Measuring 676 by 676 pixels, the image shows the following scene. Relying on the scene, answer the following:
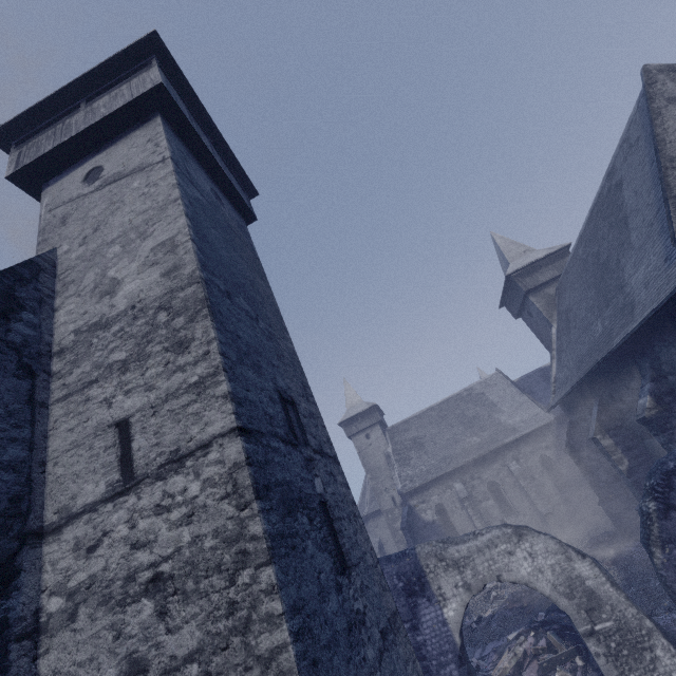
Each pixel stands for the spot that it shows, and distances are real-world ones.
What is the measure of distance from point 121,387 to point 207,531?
2179 mm

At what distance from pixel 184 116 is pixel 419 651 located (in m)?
14.4

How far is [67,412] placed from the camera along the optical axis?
4.33m

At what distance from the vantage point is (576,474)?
957 inches

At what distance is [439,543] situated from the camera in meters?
10.1

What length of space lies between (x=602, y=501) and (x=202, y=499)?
21.7 meters

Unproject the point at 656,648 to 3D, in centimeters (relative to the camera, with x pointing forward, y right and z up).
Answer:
(749, 706, -687)

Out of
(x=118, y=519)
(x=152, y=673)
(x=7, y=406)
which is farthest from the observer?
(x=7, y=406)

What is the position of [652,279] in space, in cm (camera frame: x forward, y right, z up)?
(960, 893, 167)

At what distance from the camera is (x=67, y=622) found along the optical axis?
3213 mm

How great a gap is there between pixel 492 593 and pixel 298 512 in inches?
803

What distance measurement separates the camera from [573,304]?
17359 millimetres

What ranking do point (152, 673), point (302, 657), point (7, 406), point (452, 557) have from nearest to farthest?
point (302, 657)
point (152, 673)
point (7, 406)
point (452, 557)

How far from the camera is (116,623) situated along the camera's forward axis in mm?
3062

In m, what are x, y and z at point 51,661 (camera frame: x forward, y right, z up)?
(3.11, -2.64, -2.98)

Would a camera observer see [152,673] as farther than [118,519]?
No

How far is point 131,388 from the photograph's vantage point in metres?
4.16

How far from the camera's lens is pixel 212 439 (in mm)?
3514

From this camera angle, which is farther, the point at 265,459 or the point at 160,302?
the point at 160,302

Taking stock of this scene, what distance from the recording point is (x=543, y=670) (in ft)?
32.7

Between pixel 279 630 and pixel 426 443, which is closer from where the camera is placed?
pixel 279 630

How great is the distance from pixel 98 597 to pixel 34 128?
965 centimetres

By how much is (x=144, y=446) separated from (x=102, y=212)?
4640 mm
